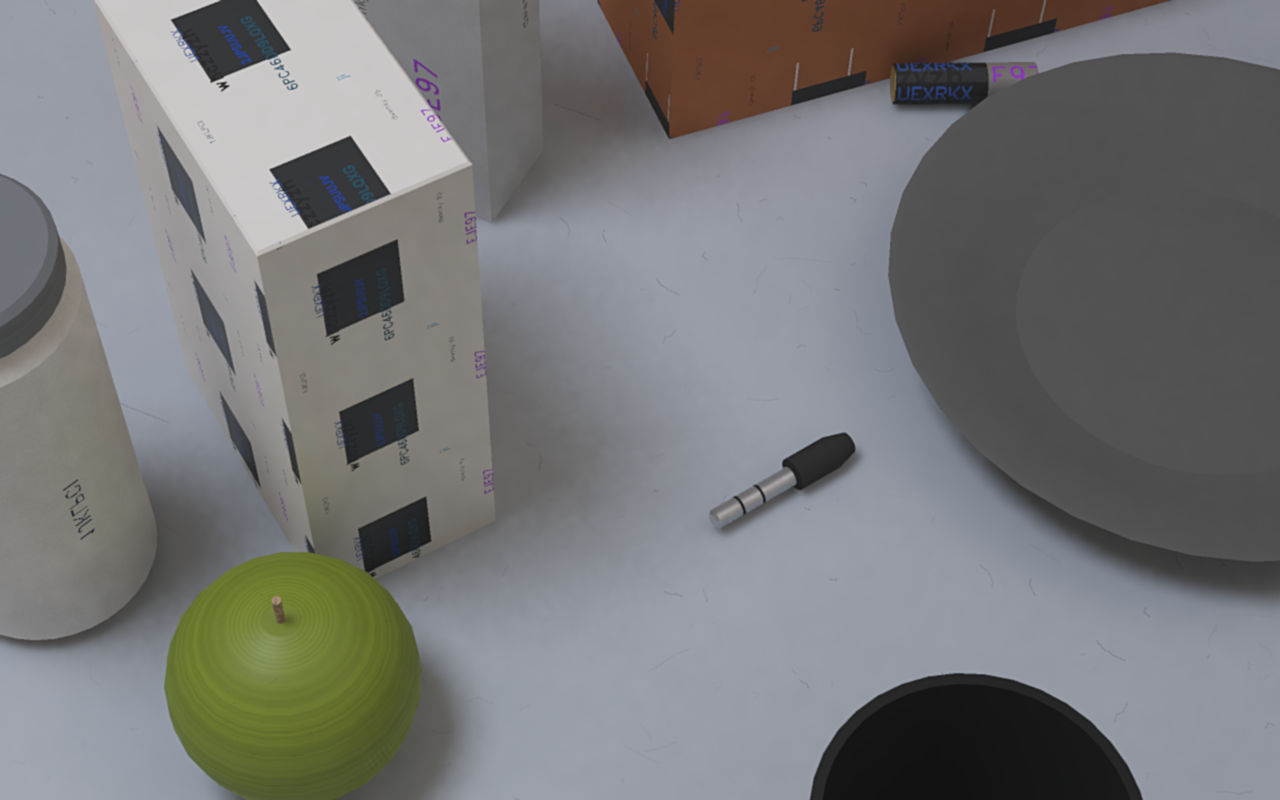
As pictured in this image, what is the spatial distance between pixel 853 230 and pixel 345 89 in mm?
240

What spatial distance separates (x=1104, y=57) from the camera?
755mm

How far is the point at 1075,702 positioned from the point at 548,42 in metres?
0.307

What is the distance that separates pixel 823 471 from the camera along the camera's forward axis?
0.676 meters

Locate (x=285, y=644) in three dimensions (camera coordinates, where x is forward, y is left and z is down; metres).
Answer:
(0.574, 0.092, 0.064)

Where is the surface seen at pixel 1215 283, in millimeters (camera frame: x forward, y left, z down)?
(725, -189, -38)

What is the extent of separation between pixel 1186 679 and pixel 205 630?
0.282 meters

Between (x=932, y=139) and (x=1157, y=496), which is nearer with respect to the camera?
(x=1157, y=496)

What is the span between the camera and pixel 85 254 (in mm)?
729

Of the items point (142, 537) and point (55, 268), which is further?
point (142, 537)

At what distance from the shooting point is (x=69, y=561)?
0.612 meters

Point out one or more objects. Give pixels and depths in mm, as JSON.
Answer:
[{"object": "box", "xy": [315, 265], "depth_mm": 534}]

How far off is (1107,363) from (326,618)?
10.74 inches

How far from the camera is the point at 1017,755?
55.2 centimetres

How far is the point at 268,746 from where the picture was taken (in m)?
0.572

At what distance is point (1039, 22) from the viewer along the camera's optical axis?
0.787m

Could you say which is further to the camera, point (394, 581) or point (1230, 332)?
point (1230, 332)

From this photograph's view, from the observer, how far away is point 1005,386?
0.693 m
